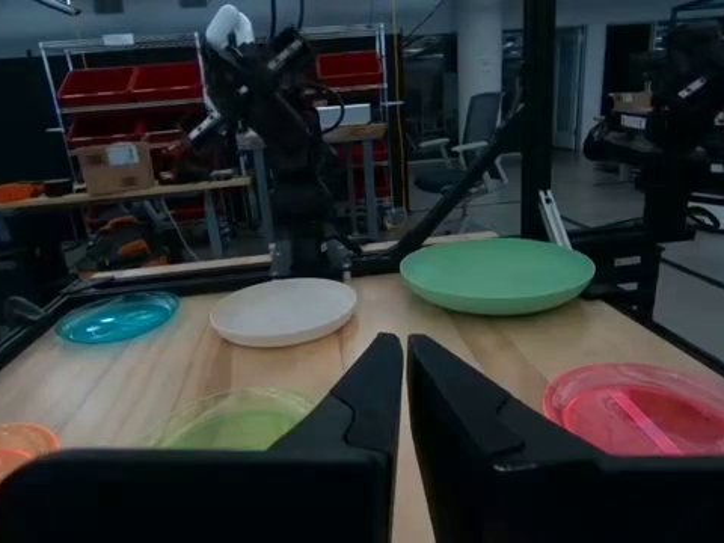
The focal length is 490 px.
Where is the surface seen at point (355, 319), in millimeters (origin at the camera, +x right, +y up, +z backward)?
(-9, -62, -636)

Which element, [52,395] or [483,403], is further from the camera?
[52,395]

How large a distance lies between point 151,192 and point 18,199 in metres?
0.924

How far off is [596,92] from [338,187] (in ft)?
16.416

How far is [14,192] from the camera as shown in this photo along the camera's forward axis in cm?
314.9

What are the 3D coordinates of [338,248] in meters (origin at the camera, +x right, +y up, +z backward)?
(-0.038, 0.037, -0.790)

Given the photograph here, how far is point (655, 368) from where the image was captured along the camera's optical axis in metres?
0.436

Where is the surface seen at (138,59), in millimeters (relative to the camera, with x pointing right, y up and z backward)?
(-1911, 1808, -4178)

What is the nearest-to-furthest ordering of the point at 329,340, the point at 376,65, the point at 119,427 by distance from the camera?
the point at 119,427 → the point at 329,340 → the point at 376,65

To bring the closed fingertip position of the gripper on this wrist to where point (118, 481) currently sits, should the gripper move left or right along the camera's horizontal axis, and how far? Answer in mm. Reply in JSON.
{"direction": "left", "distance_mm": 28}

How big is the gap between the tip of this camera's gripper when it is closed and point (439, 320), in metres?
0.506

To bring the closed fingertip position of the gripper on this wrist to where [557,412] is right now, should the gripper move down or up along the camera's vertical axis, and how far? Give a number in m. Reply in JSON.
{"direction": "down", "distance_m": 0.093}

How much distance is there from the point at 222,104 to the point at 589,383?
18.97 inches

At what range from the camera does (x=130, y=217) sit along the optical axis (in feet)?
10.307

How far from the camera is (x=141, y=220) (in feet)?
11.023

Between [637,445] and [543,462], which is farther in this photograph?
[637,445]

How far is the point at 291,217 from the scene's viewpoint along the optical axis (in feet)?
2.436

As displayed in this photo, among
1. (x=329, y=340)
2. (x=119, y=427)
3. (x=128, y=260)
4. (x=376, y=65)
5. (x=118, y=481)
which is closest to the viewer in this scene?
(x=118, y=481)

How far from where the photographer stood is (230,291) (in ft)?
2.573

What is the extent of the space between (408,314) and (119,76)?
14.235 ft

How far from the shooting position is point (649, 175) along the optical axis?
0.769 m

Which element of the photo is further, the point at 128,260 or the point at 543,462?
the point at 128,260

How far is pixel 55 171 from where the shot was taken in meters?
3.924

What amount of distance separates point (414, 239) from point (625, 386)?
448mm

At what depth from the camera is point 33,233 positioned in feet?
10.279

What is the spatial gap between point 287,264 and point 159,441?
404 millimetres

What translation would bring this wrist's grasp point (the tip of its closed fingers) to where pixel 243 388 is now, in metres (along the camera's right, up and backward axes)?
(-0.130, -0.097, -0.381)
